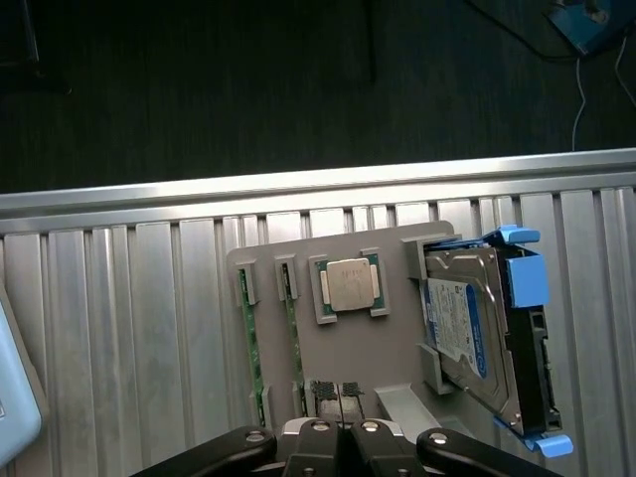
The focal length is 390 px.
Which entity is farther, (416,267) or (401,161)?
(401,161)

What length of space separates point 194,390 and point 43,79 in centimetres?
126.4

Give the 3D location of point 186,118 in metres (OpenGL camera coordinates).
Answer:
(-0.405, 0.386, -1.207)

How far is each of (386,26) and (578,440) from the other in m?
1.258

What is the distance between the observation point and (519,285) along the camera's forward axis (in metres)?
0.201

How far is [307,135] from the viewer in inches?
48.00

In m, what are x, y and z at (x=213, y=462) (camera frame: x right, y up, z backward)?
(-0.024, -0.050, -0.088)

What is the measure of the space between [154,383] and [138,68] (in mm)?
1172

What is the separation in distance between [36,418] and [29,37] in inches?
48.09

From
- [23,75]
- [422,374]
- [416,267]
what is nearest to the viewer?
[416,267]

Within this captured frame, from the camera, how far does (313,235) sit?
1.174 ft

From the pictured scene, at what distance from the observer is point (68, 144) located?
1.185 metres

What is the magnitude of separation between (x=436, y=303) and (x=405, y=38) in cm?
120.2

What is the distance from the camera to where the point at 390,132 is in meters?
1.230

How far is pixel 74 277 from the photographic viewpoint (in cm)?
35.1

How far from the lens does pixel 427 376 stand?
0.334 m

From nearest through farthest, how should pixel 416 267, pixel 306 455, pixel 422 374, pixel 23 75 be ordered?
pixel 306 455 < pixel 416 267 < pixel 422 374 < pixel 23 75

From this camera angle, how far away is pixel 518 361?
204mm

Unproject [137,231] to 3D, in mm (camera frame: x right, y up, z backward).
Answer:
(-164, 11, -355)

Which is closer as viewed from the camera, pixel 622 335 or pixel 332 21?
pixel 622 335

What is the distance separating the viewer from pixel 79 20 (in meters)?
1.219

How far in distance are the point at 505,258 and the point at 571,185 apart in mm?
226
